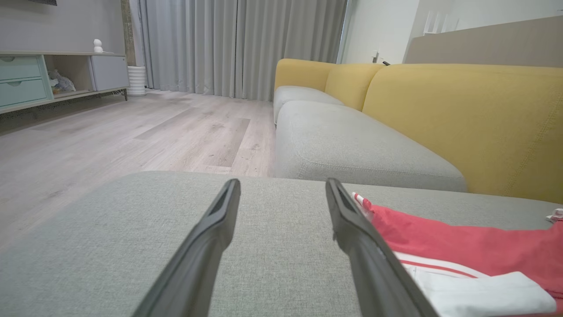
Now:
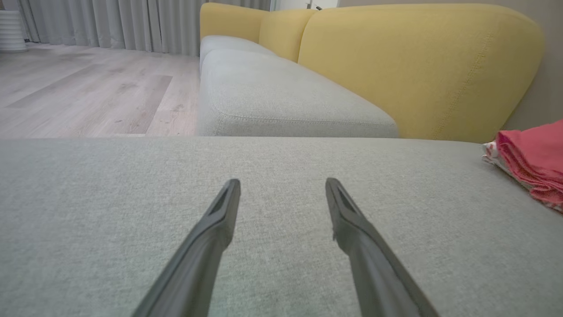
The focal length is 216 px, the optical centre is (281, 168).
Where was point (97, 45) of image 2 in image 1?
[194, 91]
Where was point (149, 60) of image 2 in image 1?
[232, 105]
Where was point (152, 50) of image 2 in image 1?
[234, 96]
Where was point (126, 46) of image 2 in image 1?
[215, 93]
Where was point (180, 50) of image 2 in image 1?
[256, 97]
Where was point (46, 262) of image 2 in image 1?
[249, 244]
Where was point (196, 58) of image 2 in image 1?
[268, 103]
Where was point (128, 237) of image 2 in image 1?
[284, 239]
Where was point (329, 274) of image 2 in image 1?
hidden
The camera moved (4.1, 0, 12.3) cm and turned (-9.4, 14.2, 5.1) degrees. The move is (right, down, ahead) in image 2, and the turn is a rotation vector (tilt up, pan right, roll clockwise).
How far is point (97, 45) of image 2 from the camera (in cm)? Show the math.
Same point in image 1: (194, 91)
Lens distortion: too large to triangulate
Depth by eye ≈ 256.6 cm
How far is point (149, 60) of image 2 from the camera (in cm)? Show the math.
Same point in image 1: (232, 105)
Lens distortion: small
Without the rotation = (232, 105) rotated by (9.4, -14.2, -5.1) degrees = (157, 63)
Parallax in x = 157 − 149 = 8 px, too small to triangulate
Depth by eye ≈ 231.3 cm
